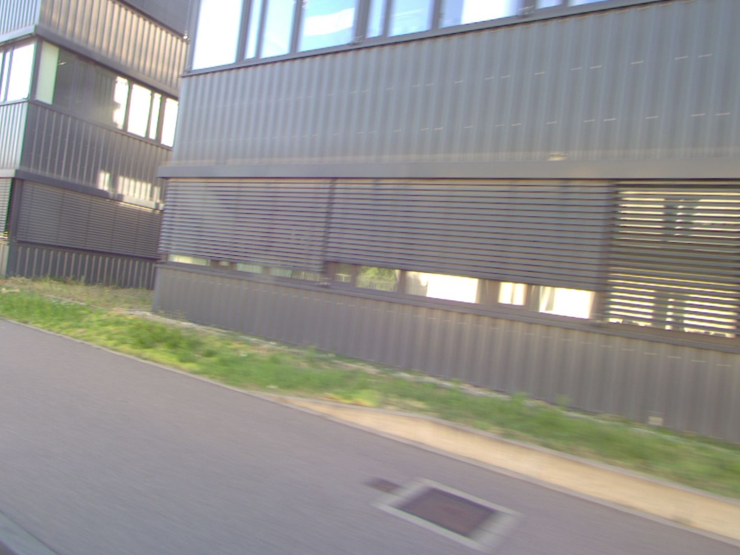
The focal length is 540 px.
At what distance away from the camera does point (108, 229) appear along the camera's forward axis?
15251 millimetres

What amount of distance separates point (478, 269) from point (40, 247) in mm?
12380

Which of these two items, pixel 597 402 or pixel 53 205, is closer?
pixel 597 402

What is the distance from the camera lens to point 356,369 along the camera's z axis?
6.87 metres

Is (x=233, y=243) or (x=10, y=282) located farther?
(x=10, y=282)

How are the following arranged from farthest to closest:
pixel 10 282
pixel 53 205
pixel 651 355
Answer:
1. pixel 53 205
2. pixel 10 282
3. pixel 651 355

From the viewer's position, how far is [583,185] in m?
6.24

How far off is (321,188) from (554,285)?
11.9ft

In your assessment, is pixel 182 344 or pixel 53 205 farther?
pixel 53 205

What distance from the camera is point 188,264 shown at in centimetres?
968

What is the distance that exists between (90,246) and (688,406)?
1457 centimetres

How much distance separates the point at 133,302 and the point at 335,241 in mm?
6369

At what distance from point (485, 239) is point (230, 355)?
11.9ft

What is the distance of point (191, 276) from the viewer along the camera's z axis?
9.52 metres

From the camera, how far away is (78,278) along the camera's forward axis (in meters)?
14.7

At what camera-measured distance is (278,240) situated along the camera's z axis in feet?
27.9

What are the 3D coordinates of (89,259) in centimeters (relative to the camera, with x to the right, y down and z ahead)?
(-810, -51, 1493)

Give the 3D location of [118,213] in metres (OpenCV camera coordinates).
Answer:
(-7.50, -1.82, 15.49)

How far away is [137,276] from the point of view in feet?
53.8

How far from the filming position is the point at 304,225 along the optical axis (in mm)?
8151

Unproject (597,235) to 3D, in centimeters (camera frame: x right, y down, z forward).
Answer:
(250, -44, 616)

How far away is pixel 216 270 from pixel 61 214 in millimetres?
7584

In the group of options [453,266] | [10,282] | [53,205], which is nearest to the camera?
[453,266]
